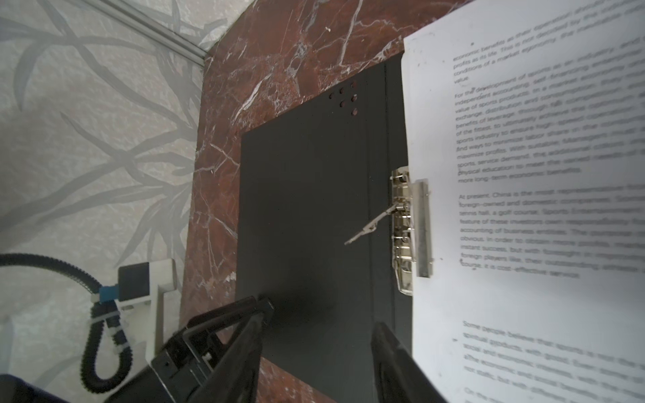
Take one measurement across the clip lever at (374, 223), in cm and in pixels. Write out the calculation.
True size ≈ 5.6 cm
Opposite edges: (352, 242), (399, 203)
Size in pixels = √((399 - 352)² + (242 - 203)²) = 61 px
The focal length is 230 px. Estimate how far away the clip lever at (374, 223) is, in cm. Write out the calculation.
Depth = focal length · true size / size in pixels = 230 · 5.6 / 61 = 21.1 cm
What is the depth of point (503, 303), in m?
0.143
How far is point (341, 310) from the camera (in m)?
0.224
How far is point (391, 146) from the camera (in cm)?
20.7
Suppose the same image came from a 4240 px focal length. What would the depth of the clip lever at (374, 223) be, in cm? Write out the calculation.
Depth = focal length · true size / size in pixels = 4240 · 5.6 / 61 = 389.2 cm
